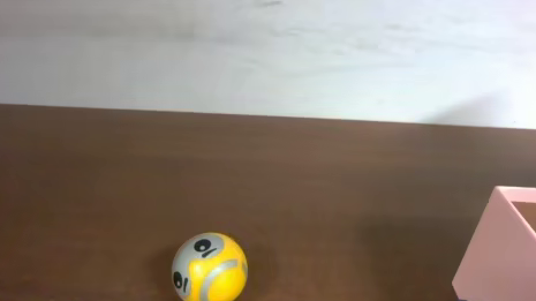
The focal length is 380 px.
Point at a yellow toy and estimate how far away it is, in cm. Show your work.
Location: (210, 263)
Opposite edges: (172, 271), (247, 271)
Span in the image = 247 − 172 = 75 px
True span ≈ 5.7 cm
Depth = focal length × true span / span in the image = 380 × 5.7 / 75 = 28.9 cm
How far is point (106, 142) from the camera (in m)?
0.528
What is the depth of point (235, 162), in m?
0.491
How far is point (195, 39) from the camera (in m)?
0.564
